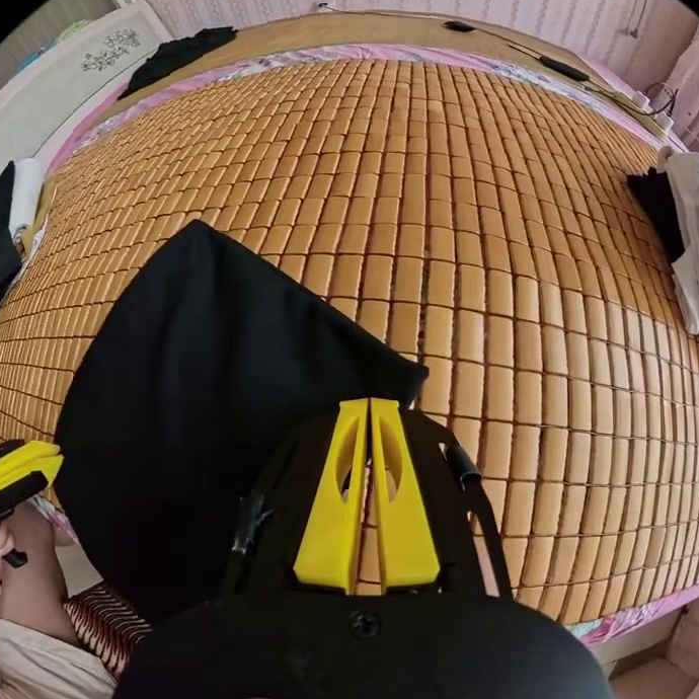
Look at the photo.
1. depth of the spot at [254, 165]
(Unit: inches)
Looks like 15.8 inches.
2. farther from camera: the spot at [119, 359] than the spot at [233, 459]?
yes
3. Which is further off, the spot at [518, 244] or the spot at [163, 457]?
The spot at [518, 244] is farther.
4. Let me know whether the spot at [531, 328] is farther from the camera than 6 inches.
yes
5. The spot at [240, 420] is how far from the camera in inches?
Somewhere near 9.8 inches.
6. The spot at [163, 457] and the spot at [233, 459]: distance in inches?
About 3.3 inches apart.
